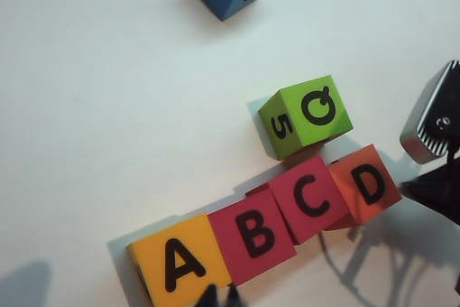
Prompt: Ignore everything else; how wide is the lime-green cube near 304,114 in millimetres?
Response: Around 68 millimetres

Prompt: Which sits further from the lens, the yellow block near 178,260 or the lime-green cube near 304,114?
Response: The lime-green cube

